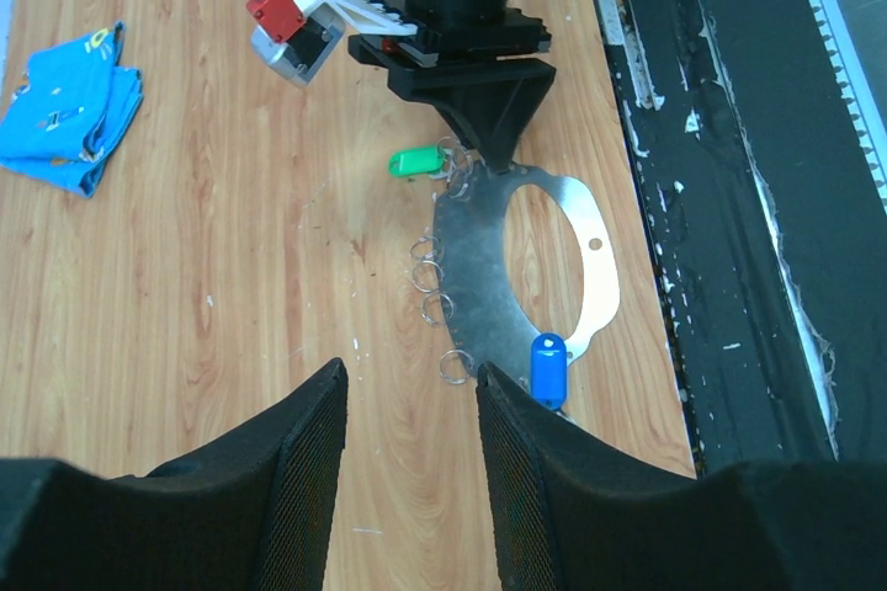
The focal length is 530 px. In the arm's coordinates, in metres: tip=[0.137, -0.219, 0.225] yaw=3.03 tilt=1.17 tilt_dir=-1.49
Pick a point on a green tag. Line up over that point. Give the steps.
Green tag: pixel (421, 160)
Where the gripper would land: (549, 409)
Error right in the image ≈ -0.085 m
Error up in the image ≈ 0.188 m
Image right, in the arm's axes = (cos(yaw), sin(yaw)) = (cos(3.03), sin(3.03)) = (-0.994, 0.111)
Image up, in the arm's axes = (-sin(yaw), cos(yaw)) = (-0.111, -0.994)
Move = error right × image right + error up × image up = -0.085 × (-0.994, 0.111) + 0.188 × (-0.111, -0.994) = (0.064, -0.196) m
New position = tip + move = (0.137, -0.219) + (0.064, -0.196) = (0.201, -0.415) m
Distance to move = √(0.064² + (-0.196)²) = 0.206 m
Lined up before the move (within 0.02 m)? 0.206 ≥ 0.02, so no
